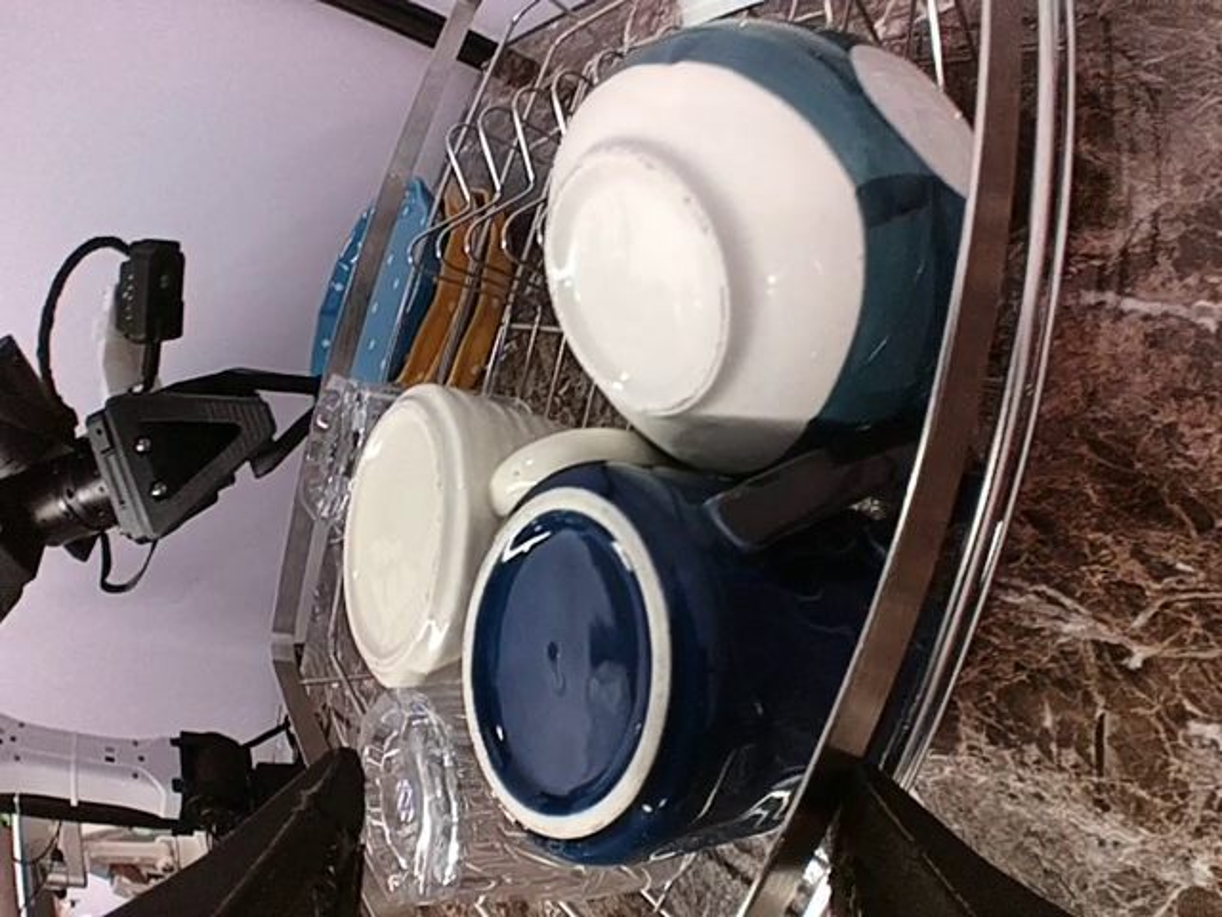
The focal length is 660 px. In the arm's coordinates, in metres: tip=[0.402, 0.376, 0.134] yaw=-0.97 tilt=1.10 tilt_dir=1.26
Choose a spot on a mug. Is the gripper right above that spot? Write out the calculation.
Mug: at (655, 669)
Where the gripper would land: (630, 787)
Error right in the picture ≈ 0.006 m
Error up in the picture ≈ 0.019 m
Picture right, in the arm's axes = (cos(yaw), sin(yaw)) = (cos(-0.97), sin(-0.97)) = (0.565, -0.825)
Picture up, in the arm's axes = (-sin(yaw), cos(yaw)) = (0.825, 0.565)
Move = error right × picture right + error up × picture up = 0.006 × (0.565, -0.825) + 0.019 × (0.825, 0.565) = (0.019, 0.006) m
New position = tip + move = (0.402, 0.376) + (0.019, 0.006) = (0.421, 0.382) m
Distance to move = √(0.019² + 0.006²) = 0.01992 m
Lined up (within 0.02 m)? 0.01992 < 0.02, so yes
